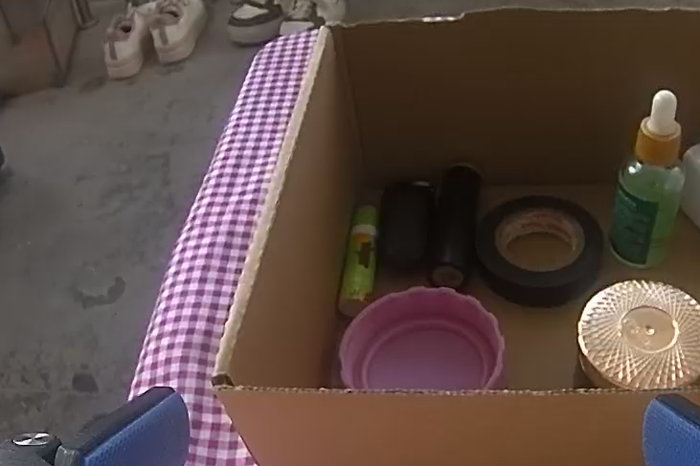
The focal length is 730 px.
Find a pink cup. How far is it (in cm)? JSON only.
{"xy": [421, 343], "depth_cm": 33.9}
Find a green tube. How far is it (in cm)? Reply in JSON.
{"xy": [359, 261], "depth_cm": 37.0}
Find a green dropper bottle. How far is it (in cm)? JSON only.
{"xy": [649, 192], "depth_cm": 33.0}
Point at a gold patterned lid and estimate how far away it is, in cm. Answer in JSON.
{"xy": [646, 333], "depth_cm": 28.4}
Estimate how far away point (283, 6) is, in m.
1.43
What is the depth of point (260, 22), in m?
1.42
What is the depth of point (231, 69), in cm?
138.3
